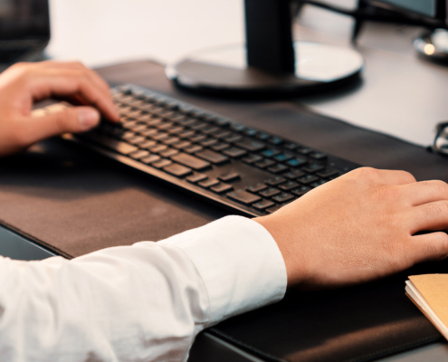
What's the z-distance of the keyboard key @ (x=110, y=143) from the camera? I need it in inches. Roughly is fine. 37 inches
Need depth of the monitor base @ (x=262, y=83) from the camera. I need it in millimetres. 1106 millimetres
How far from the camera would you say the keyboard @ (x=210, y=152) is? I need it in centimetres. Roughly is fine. 88 centimetres
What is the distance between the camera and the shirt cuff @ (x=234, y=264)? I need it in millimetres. 690 millimetres
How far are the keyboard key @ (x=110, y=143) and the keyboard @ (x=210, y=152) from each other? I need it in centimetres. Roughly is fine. 13 centimetres
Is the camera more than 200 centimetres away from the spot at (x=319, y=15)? no
